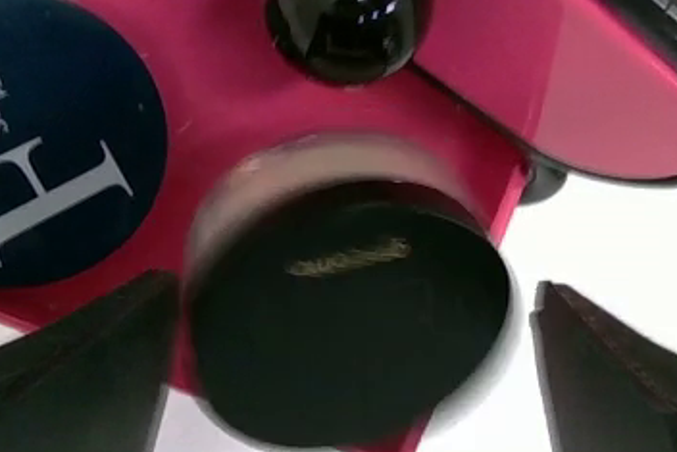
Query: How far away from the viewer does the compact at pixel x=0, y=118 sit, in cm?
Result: about 15.3 cm
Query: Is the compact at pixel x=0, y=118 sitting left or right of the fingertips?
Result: left
